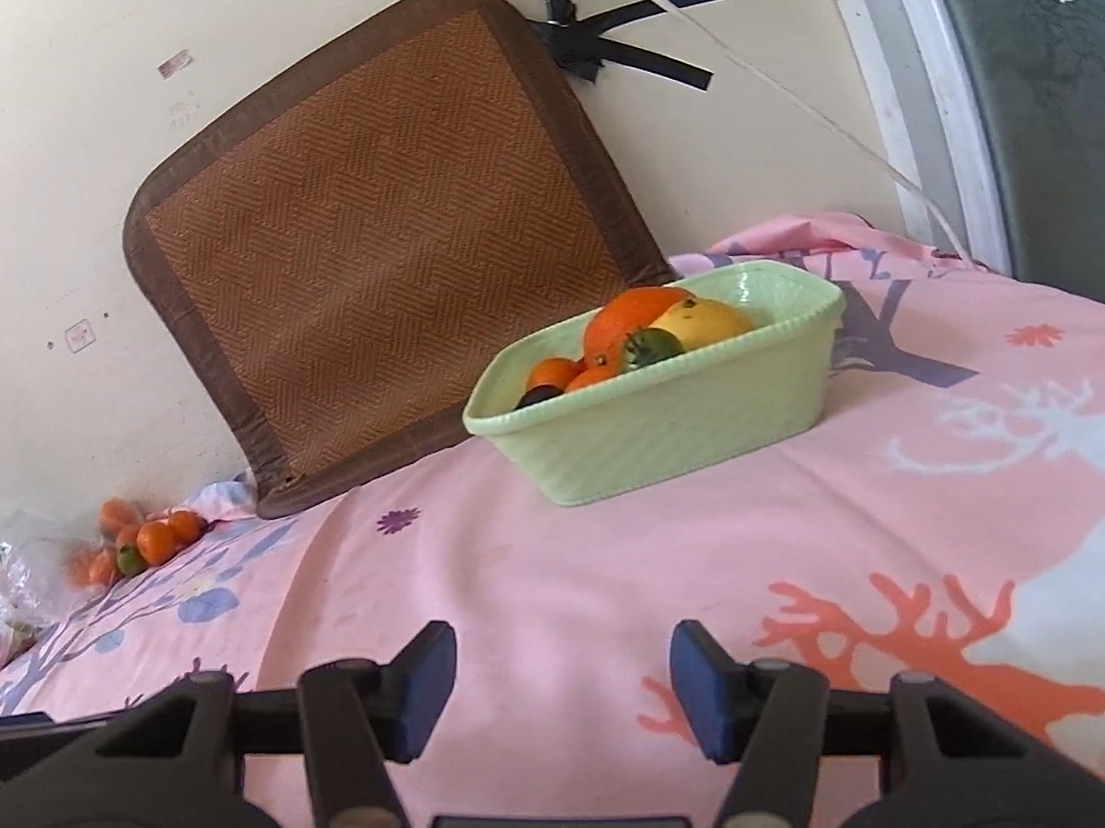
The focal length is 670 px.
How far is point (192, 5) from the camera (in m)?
0.395
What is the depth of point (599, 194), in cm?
48.3
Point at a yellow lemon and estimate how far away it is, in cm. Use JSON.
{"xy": [705, 321], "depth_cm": 27.6}
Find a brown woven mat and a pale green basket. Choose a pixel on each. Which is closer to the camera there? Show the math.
Brown woven mat: pixel (389, 263), depth ≈ 49.3 cm
Pale green basket: pixel (664, 433), depth ≈ 26.8 cm
Comparison: 26.8 < 49.3
Closer to the camera: pale green basket
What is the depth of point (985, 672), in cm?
13.6
